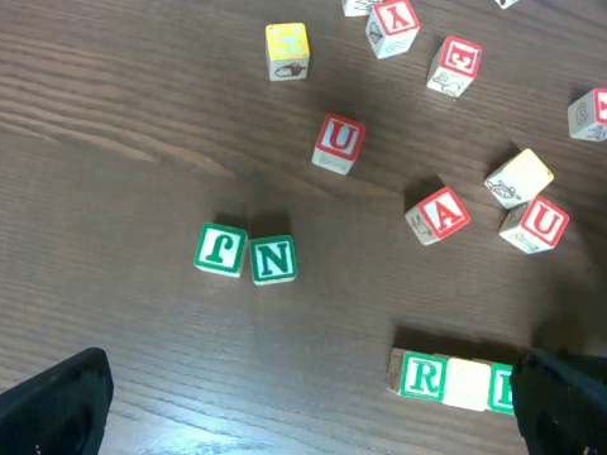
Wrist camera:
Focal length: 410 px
> If detections are sorted by top-left-origin y in descending order, which comes first, the yellow-topped cube at pixel column 286, row 44 or the green-edged cube at pixel column 500, row 402?
The green-edged cube.
> Turned a quarter turn counterclockwise, would the green-edged cube at pixel column 500, row 402 sit above the green-faced cube at pixel column 221, row 242 in the picture?
Yes.
> Scanning this photo from top to bottom, which do you reach first, the yellow-topped cube at pixel column 286, row 44 or the green-edged cube at pixel column 500, row 402?
The yellow-topped cube.
> Which side edge of the image, left or right, would the green-edged cube at pixel column 500, row 402 reach if pushed sideways along the longest route out?
Left.
